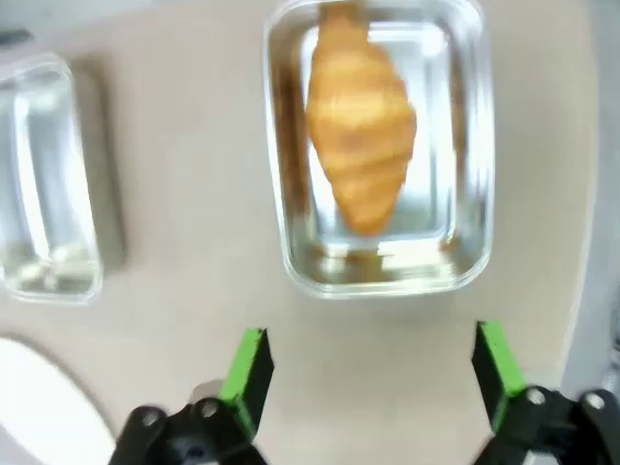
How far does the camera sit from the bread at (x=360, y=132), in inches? Somewhere near 8.8 inches.
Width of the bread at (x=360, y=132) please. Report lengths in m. Somewhere near 0.065 metres.
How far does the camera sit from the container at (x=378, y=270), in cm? Its depth is about 26.8 centimetres.
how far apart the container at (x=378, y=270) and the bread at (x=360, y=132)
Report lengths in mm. I get 95 millimetres.
